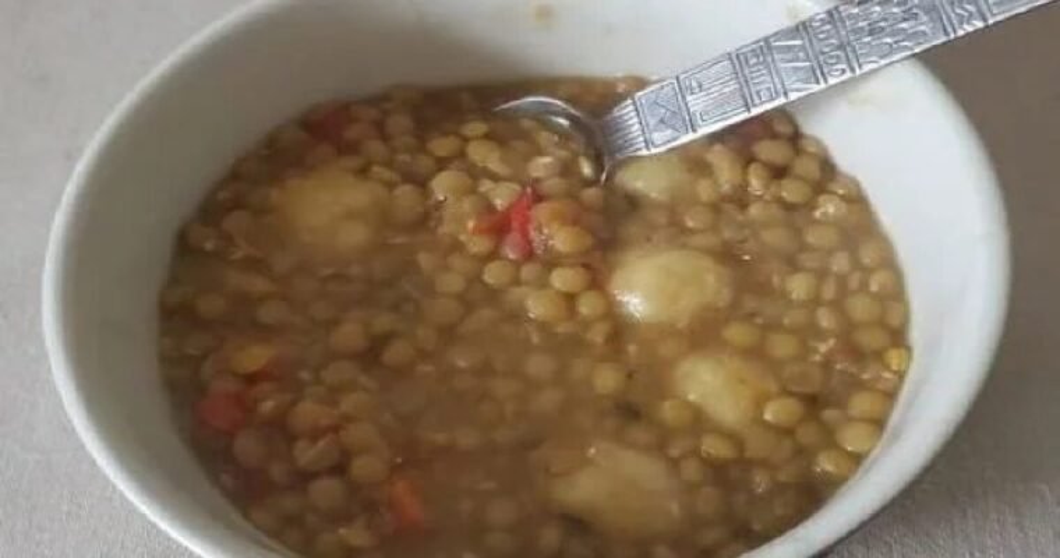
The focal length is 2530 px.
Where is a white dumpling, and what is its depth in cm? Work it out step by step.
Pixel: (621, 493)
Opposite edges: (548, 480), (681, 505)
Apparent span = √((681 − 548)² + (505 − 480)²) = 135 px
Real span ≈ 2.1 cm
Distance from the camera = focal length × real span ÷ apparent span = 2530 × 2.1 ÷ 135 = 39.4 cm
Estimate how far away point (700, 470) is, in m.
0.397
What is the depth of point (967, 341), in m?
0.381
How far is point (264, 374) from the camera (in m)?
0.411
